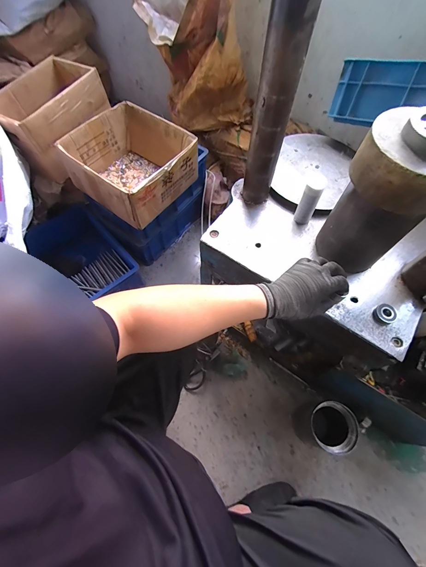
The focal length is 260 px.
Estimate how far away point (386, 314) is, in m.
0.499
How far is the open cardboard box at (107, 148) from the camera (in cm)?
80.6
